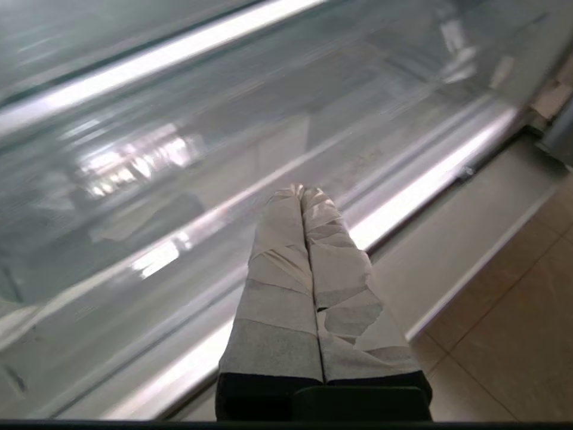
Q: which one is more distant point x=478, y=295 or point x=513, y=410
A: point x=478, y=295
Q: Which lies at the greater depth: point x=508, y=390 or point x=520, y=289?
A: point x=520, y=289
Q: please estimate depth for point x=452, y=369
In inches, please.
A: 42.5
Q: Tell me if point x=152, y=309 is farther away than point x=485, y=369. (yes/no)
A: No
